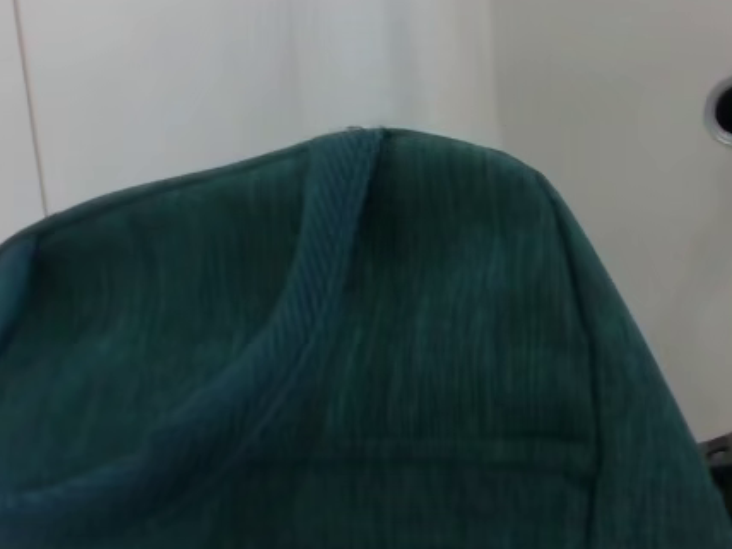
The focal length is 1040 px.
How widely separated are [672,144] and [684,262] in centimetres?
17.6

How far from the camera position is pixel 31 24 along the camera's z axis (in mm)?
595

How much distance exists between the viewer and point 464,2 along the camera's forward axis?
146.0cm

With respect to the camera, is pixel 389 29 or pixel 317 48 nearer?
pixel 317 48

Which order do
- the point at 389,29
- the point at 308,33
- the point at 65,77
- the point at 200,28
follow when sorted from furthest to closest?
the point at 389,29, the point at 308,33, the point at 200,28, the point at 65,77

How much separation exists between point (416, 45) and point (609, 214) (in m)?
0.503

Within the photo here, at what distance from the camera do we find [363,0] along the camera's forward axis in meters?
1.091

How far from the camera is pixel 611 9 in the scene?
157.9cm

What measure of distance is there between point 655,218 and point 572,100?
0.714ft

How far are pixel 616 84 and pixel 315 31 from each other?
746 millimetres

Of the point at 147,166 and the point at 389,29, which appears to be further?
the point at 389,29

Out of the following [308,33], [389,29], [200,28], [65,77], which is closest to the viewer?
[65,77]

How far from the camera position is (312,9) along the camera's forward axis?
0.965m

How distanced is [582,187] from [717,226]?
0.202m

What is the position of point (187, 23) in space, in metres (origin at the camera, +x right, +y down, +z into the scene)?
(-0.128, -0.180, 0.755)

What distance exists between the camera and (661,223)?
1.585 meters

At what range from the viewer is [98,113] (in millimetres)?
648

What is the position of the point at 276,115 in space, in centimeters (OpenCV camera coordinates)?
(-7.6, -13.4, 88.2)

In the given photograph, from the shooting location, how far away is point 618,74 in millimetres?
1584

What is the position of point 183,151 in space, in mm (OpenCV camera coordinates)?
(-129, -87, 739)

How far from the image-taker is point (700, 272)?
5.169ft

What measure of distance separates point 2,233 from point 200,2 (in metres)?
0.289

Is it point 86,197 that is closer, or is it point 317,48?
point 86,197
